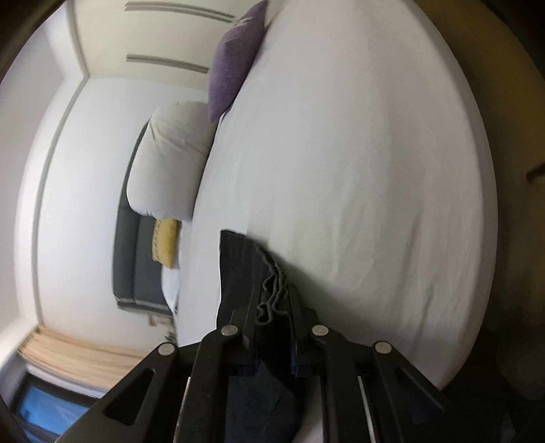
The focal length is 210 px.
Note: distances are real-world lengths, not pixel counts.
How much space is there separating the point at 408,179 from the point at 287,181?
12.8 centimetres

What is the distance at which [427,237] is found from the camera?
0.244 feet

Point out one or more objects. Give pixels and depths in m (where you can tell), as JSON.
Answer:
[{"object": "bed", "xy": [358, 170], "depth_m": 0.119}, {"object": "white pillow", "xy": [170, 159], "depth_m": 0.852}, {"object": "purple cushion", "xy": [235, 61], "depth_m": 0.452}, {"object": "pants", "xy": [238, 266]}, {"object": "yellow cushion", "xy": [165, 244], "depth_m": 1.423}, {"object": "grey headboard", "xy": [133, 256], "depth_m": 1.703}]

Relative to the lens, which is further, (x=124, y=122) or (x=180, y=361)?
(x=124, y=122)

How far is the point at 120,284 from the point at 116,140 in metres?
1.546

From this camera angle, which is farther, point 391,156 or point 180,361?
point 391,156

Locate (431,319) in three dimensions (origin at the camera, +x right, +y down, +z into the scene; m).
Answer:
(0.068, 0.036, 0.065)

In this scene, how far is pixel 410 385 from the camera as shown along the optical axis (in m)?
0.046

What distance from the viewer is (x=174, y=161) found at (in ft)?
2.833

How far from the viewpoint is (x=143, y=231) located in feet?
5.682

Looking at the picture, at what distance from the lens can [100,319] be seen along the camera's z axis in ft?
5.306

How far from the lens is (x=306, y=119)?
186 mm

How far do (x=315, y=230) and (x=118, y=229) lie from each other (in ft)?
6.953

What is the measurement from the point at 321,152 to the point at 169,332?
2.413 m

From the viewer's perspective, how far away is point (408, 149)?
8.6 cm

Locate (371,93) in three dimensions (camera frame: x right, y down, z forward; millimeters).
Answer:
(71, -101, 111)

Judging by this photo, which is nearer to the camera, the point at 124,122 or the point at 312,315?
the point at 312,315

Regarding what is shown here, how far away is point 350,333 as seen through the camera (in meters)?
0.104
